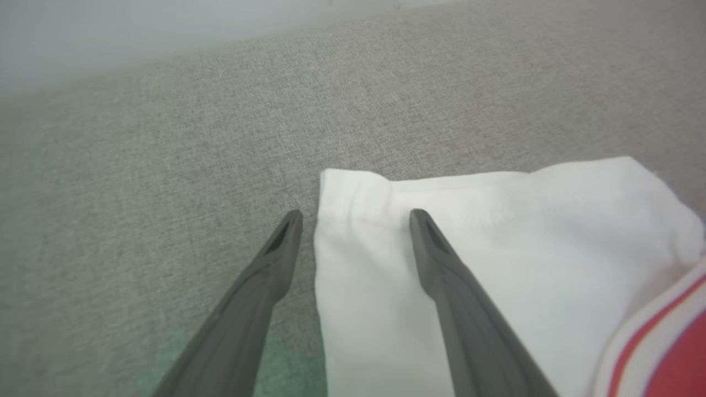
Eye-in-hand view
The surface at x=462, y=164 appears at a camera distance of 13.3 centimetres.
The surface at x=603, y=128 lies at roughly 15.5 centimetres from the camera.
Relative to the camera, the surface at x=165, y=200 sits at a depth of 11.1 centimetres.
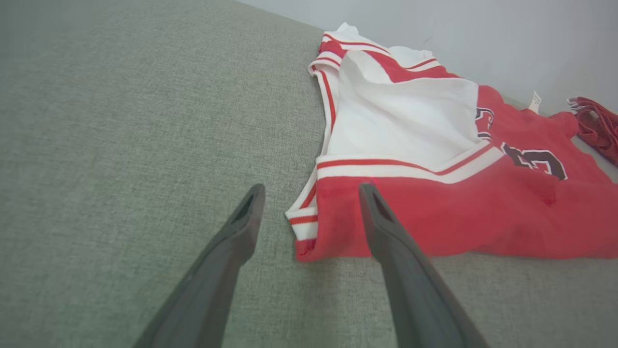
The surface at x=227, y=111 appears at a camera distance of 16.2 centimetres.
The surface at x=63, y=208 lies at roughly 10.4 centimetres from the camera.
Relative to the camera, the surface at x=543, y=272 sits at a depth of 16.7 centimetres.
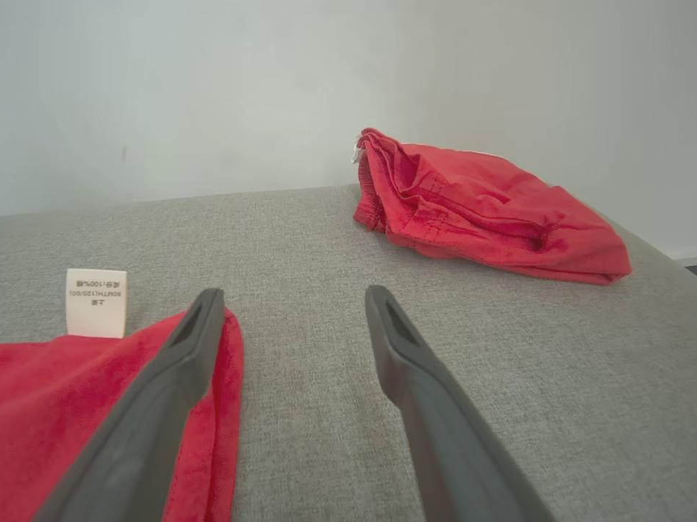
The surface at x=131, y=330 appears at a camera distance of 17.1 centimetres.
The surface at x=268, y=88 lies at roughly 44.1 centimetres from the camera.
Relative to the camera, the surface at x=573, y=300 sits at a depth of 22.3 centimetres.
